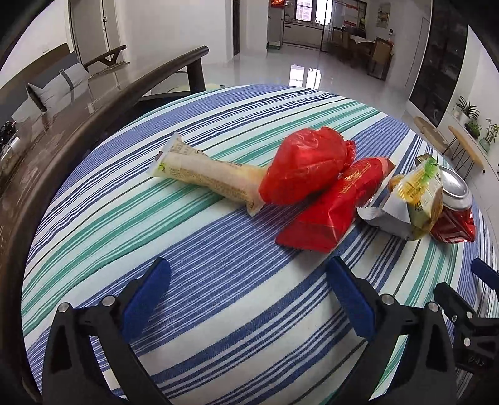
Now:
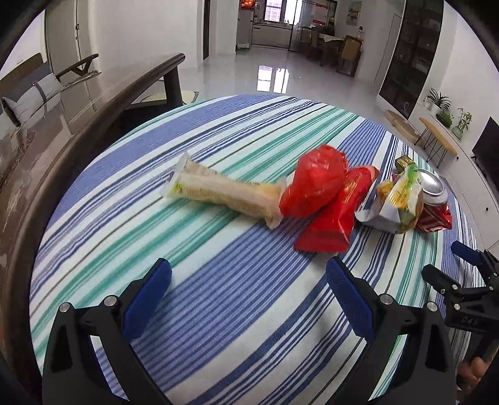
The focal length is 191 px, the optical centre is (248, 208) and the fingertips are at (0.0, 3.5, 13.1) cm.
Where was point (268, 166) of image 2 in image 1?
[265, 152]
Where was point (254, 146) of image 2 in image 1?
[255, 132]
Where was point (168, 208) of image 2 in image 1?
[155, 187]
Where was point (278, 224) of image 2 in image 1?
[258, 211]
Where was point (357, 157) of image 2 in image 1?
[372, 151]
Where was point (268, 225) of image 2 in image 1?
[249, 212]
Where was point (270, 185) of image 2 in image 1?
[255, 168]
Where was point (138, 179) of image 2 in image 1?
[135, 160]
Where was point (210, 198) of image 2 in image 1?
[193, 179]
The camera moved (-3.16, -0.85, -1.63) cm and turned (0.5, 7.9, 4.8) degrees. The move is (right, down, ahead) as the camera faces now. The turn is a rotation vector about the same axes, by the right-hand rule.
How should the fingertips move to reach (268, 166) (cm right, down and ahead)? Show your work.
Match in image 1: (265, 152)
Lens distortion: small
With the camera's turn undone = (265, 152) rotated by (-0.5, -7.9, -4.8) degrees = (234, 154)
Parallax in x = 234 - 268 = -34 px
Pixels from centre = 234 - 248 = -14 px
Depth = (focal length * move right - pixels from centre * move ahead) / parallax = (191 * (-3.16) - (-14) * (-1.63)) / (-34) = (-603.56 - 22.82) / (-34) = -626.38 / (-34) = 18.4 cm
Right of the camera = (x - centre x) * depth / focal length = (268 - 248) * 18.4 / 191 = 1.9 cm
Down from the camera = (y - centre y) * depth / focal length = (166 - 208) * 18.4 / 191 = -4.0 cm
Offset = (right, down, depth) - fingertips = (1.9, -4.0, 18.4) - (0.0, 3.5, 13.1) = (1.9, -7.5, 5.3) cm
Between the fingers? no
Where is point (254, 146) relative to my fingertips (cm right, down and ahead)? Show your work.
Match in image 1: (255, 132)
Lens distortion: small
With the camera's turn undone = (255, 132) rotated by (-0.5, -7.9, -4.8) degrees = (222, 134)
Parallax in x = 222 - 254 = -32 px
Pixels from centre = 222 - 248 = -26 px
Depth = (focal length * move right - pixels from centre * move ahead) / parallax = (191 * (-3.16) - (-26) * (-1.63)) / (-32) = (-603.56 - 42.38) / (-32) = -645.94 / (-32) = 20.2 cm
Right of the camera ≈ 0.6 cm
Down from the camera ≈ -6.8 cm
Offset = (right, down, depth) - fingertips = (0.6, -6.8, 20.2) - (0.0, 3.5, 13.1) = (0.6, -10.3, 7.1) cm
Between the fingers? no
